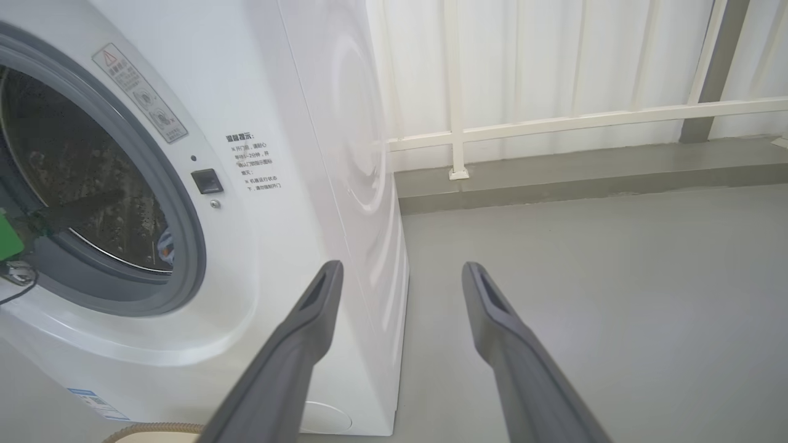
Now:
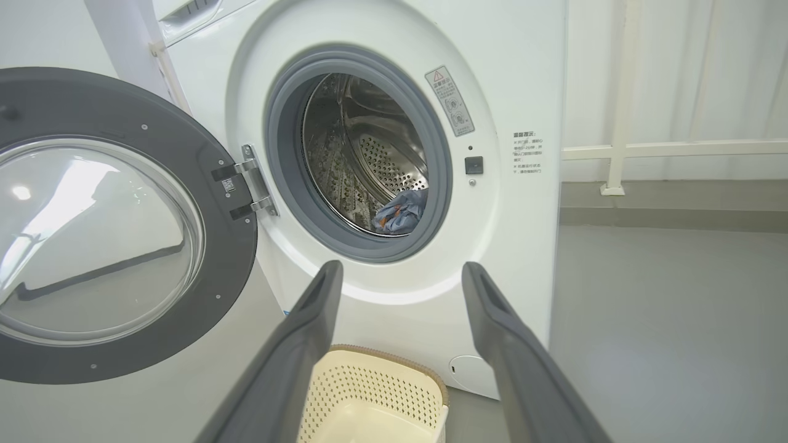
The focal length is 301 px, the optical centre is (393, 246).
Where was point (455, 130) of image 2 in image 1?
[163, 134]
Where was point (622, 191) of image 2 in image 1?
[466, 174]
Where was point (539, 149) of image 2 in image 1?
[267, 157]
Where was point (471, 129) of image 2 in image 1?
[184, 132]
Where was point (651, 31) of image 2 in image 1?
[470, 16]
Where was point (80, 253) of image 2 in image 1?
out of view
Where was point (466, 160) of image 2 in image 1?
[195, 175]
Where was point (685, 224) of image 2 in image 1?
[521, 200]
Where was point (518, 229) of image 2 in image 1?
[285, 258]
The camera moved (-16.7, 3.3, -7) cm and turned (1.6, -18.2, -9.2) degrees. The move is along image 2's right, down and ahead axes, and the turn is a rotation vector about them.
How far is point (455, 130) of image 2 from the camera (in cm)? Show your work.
Match in image 1: (163, 134)
Lens distortion: small
With the camera's turn undone = (163, 134) rotated by (-1.6, 18.2, 9.2) degrees = (305, 137)
Parallax in x = 305 - 455 = -150 px
Pixels from centre = 305 - 393 = -88 px
Depth = (focal length · move right - pixels from centre · move ahead) / parallax = (301 · (-16.7) - (-88) · (-7)) / (-150) = (-5026.7 - 616) / (-150) = -5642.7 / (-150) = 37.6 cm
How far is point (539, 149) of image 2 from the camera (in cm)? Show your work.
Match in image 1: (267, 157)
Lens distortion: small
With the camera's turn undone = (267, 157) rotated by (-1.6, 18.2, 9.2) degrees = (383, 162)
Parallax in x = 383 - 539 = -156 px
Pixels from centre = 383 - 393 = -10 px
Depth = (focal length · move right - pixels from centre · move ahead) / parallax = (301 · (-16.7) - (-10) · (-7)) / (-156) = (-5026.7 - 70) / (-156) = -5096.7 / (-156) = 32.7 cm
